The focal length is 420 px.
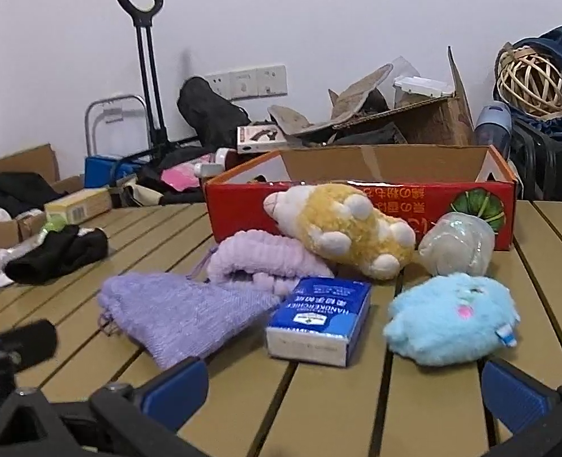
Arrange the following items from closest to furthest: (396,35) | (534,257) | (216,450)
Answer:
1. (216,450)
2. (534,257)
3. (396,35)

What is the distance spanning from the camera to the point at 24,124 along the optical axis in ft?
4.965

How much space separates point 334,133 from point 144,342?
59.9 centimetres

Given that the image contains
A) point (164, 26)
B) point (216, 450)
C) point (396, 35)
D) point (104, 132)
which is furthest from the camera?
point (104, 132)

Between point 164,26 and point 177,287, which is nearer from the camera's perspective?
point 177,287

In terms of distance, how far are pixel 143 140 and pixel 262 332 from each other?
1.204 m

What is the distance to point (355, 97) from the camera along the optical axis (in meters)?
0.805

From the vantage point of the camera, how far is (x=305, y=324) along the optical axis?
25.2 centimetres

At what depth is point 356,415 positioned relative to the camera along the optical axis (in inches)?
8.07

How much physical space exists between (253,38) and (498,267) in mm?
1047

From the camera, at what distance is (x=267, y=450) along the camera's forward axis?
7.48 inches

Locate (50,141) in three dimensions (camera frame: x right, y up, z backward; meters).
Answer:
(-0.940, 0.361, -1.492)

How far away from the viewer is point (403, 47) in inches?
40.79

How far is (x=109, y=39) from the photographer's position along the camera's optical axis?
1.288 metres

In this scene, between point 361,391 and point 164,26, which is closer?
point 361,391

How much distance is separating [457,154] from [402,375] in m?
0.431

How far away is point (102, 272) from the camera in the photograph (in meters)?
0.460

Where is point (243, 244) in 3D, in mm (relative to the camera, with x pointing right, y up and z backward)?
(-30, -12, -344)

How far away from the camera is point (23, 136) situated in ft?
5.031

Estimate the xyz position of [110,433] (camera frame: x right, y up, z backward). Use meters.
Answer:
(-0.036, -0.040, -0.074)

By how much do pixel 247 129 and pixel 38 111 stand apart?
1128mm

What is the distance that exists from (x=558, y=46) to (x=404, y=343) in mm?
929
